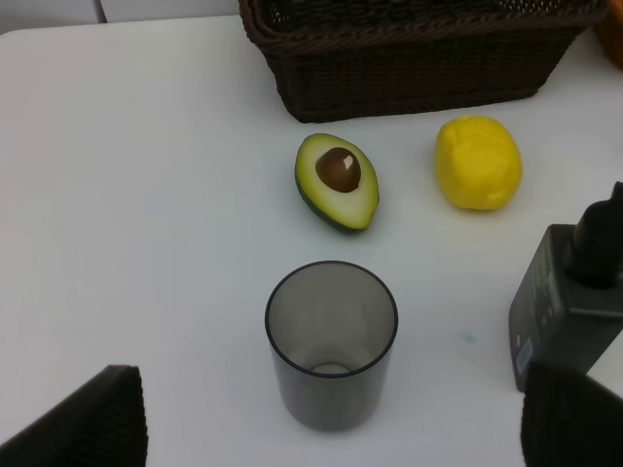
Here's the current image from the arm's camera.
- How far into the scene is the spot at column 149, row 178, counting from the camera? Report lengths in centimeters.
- 50.1 centimeters
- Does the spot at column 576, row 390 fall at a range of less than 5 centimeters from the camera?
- no
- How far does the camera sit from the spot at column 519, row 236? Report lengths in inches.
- 18.3 inches
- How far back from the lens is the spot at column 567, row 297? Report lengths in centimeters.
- 30.6 centimeters
